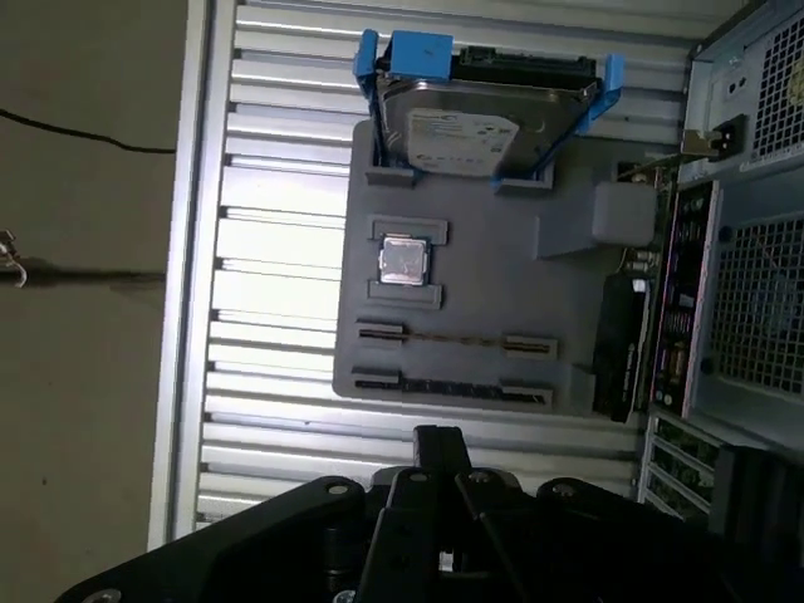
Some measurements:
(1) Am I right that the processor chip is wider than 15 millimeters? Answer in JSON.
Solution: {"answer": true}
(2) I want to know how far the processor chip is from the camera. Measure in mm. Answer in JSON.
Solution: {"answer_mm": 357}
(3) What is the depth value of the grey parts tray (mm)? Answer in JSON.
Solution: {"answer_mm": 367}
